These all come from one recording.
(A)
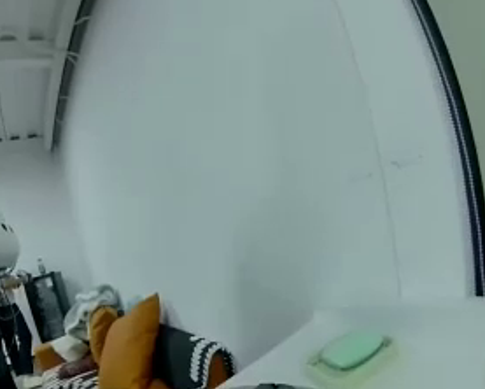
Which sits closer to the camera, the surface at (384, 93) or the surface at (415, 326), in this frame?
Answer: surface at (415, 326)
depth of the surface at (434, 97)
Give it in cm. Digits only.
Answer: 28.7
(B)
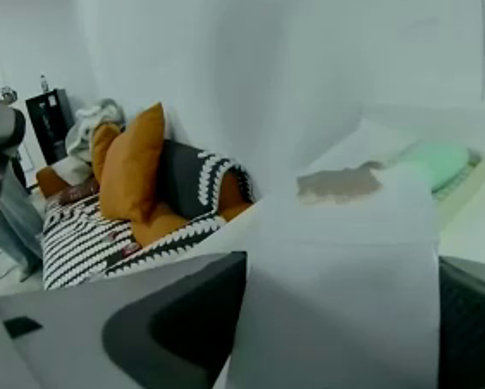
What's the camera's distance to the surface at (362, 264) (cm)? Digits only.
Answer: 8.5
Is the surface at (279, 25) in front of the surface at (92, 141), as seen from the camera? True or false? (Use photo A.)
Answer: true
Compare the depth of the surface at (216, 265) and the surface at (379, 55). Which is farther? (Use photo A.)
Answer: surface at (216, 265)
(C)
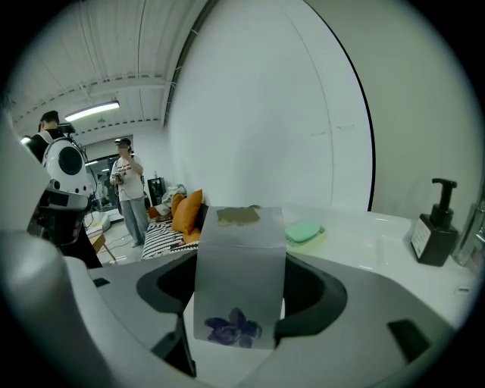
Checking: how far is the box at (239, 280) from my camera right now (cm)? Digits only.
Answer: 8.3
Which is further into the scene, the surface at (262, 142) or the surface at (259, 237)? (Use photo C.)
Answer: surface at (262, 142)
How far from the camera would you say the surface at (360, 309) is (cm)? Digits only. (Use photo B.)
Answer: 8.8
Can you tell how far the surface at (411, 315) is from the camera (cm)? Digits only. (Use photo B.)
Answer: 8.0
